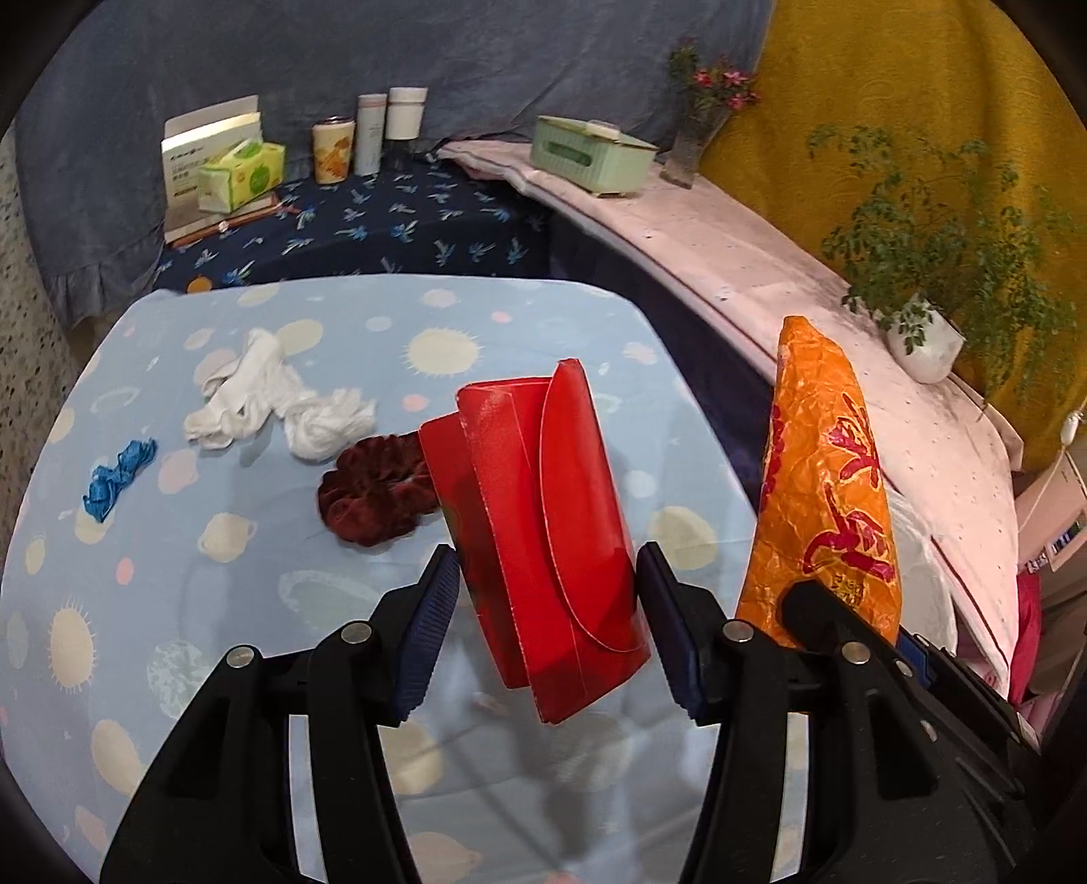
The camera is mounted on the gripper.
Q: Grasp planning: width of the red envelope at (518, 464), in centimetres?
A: 4.6 cm
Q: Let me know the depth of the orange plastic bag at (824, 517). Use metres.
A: 0.106 m
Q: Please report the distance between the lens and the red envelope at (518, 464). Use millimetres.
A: 94 mm
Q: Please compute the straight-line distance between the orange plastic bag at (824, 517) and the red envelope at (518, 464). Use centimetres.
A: 9.4 cm
